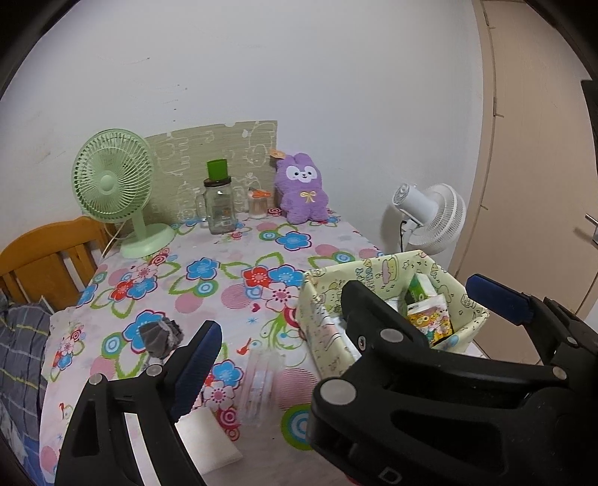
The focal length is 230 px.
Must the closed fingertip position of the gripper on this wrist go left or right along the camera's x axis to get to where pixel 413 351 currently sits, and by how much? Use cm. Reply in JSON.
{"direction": "right", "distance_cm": 3.0}

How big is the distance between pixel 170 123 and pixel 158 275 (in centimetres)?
42.7

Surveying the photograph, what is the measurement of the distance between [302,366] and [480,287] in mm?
222

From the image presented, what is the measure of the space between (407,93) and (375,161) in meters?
0.327

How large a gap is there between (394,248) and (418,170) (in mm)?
378

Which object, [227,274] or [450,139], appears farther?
[450,139]

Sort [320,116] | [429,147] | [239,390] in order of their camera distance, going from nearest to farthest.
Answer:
[239,390]
[320,116]
[429,147]

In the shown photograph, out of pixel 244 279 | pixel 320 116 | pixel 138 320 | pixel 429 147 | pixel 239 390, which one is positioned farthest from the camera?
pixel 429 147

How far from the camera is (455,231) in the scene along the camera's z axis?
0.641 m

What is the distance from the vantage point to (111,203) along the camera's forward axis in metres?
0.350

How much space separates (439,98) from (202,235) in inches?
41.91

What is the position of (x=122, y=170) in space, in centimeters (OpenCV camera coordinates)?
(-35.8, -18.2, 33.0)

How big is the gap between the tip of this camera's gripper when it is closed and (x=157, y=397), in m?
0.089

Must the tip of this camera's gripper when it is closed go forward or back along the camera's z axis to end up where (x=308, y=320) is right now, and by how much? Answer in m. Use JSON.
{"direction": "forward", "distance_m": 0.126}

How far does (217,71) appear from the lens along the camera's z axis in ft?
1.459

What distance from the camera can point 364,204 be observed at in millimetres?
840

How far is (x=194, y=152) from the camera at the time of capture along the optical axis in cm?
55.4

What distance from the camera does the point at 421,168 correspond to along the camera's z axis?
833 mm

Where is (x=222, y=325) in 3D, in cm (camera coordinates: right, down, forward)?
(-11.7, 9.6, 31.9)

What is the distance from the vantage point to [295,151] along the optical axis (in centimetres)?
65.6

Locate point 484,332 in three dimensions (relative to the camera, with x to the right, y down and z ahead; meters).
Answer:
(1.047, 0.405, 0.963)

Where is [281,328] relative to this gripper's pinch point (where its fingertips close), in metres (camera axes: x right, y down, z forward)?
(-0.028, 0.062, 0.191)

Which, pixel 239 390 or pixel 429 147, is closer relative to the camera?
pixel 239 390

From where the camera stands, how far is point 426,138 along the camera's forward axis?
2.494 feet

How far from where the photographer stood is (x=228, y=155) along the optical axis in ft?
1.956

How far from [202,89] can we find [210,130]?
131 mm

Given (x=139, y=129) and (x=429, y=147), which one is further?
(x=429, y=147)
